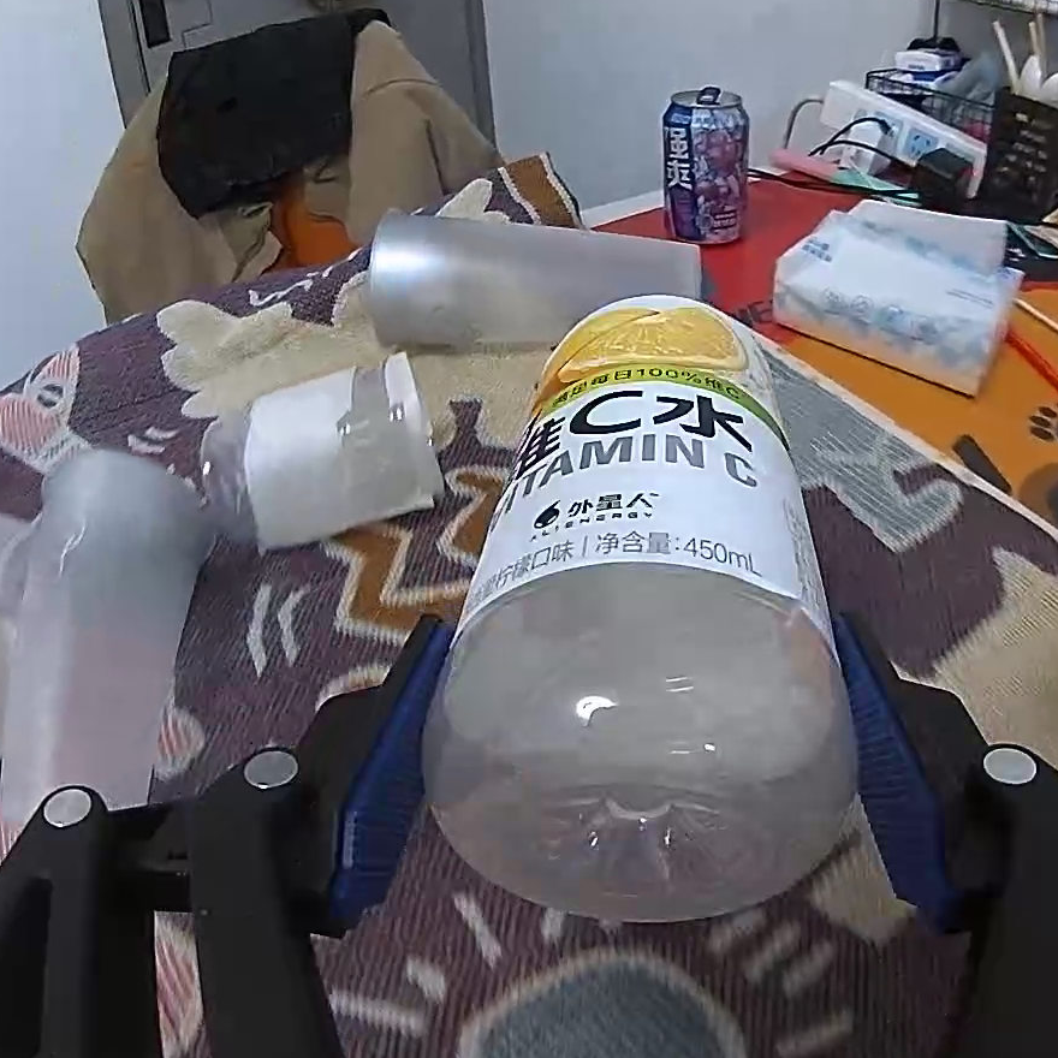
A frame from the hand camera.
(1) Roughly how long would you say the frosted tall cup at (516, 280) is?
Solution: It measures roughly 188 mm.
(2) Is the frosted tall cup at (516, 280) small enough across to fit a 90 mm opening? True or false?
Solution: True
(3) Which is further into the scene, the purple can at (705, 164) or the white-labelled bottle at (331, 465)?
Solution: The purple can.
